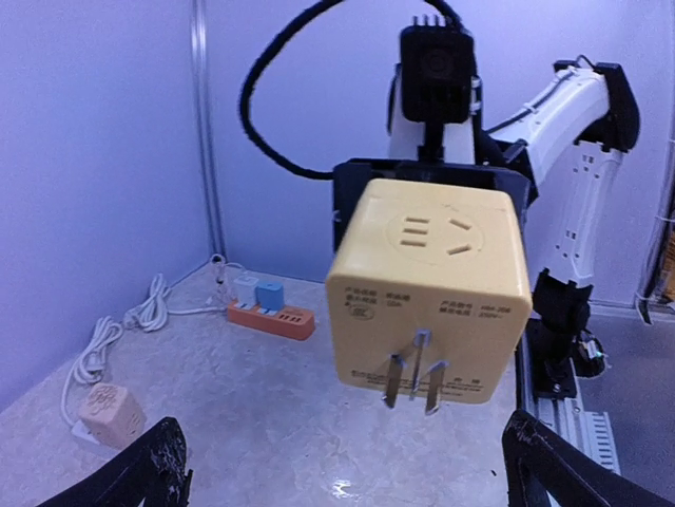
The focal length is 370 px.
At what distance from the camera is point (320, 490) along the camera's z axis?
1.145ft

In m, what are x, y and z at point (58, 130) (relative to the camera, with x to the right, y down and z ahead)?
(-0.472, -0.208, 0.480)

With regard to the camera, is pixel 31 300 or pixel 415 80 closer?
pixel 415 80

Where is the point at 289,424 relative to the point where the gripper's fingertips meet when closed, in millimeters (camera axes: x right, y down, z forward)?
(-64, 166, 346)

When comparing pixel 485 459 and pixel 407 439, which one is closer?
pixel 485 459

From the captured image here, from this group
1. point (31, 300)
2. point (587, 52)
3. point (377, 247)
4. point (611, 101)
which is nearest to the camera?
point (377, 247)

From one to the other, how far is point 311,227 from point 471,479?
62.3 cm

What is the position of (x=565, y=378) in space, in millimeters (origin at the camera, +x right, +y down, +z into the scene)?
(340, 186, 465)

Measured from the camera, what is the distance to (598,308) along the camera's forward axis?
25.15 inches

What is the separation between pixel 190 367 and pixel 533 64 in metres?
0.781

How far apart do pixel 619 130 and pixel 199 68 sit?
0.839 metres

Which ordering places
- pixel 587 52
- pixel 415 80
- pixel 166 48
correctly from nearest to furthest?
pixel 415 80, pixel 587 52, pixel 166 48

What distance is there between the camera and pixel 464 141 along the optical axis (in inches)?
7.73

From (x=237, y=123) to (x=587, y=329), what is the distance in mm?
859

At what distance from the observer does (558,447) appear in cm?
6.8

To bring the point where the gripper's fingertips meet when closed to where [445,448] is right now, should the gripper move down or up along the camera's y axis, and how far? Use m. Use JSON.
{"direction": "down", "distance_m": 0.183}

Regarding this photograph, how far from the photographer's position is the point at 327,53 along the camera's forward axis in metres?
0.674

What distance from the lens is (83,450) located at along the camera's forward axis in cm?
36.0

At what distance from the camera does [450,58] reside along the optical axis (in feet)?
0.491

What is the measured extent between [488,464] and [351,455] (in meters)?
0.163

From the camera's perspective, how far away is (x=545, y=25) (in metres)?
0.511

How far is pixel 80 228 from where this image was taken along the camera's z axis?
0.558 m

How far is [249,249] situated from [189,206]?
191 mm

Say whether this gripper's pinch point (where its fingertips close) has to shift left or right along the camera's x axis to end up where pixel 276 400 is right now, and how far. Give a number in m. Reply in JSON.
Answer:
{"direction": "left", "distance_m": 0.086}

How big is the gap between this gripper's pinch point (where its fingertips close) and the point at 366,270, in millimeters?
47

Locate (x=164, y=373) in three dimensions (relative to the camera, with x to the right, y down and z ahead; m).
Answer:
(-0.272, 0.186, 0.518)

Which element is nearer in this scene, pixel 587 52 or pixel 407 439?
pixel 407 439
